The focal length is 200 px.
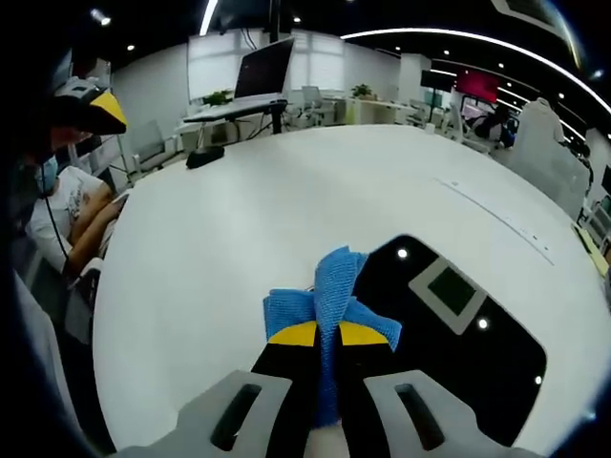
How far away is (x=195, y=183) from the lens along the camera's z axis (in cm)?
31.7

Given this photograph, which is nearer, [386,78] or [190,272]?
[190,272]

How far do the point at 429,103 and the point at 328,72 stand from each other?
102.10 inches

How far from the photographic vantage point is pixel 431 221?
225 mm

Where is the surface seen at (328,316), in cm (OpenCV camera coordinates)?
(0.6, 4.6, 10.6)

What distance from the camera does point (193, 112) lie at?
1.71m

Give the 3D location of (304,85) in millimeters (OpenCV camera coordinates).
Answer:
(-323, -3454, 3731)

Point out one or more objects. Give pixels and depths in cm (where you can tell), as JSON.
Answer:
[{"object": "white desk", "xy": [239, 219], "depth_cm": 22.9}, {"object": "mirror", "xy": [459, 344]}, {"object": "bunched blue cleaning cloth", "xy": [330, 291], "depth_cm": 11.6}]

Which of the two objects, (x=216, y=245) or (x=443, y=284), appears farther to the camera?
(x=216, y=245)

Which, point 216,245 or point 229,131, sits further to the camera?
point 229,131

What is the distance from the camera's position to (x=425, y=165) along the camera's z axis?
1.258 feet

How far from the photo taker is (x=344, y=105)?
3.57 metres

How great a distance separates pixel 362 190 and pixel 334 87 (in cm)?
520.7

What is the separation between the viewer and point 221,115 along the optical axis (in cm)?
42.0

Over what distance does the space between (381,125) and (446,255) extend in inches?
29.83

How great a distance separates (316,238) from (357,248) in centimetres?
4.3

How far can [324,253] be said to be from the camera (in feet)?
0.61

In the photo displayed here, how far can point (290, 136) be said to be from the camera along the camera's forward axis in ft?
1.75
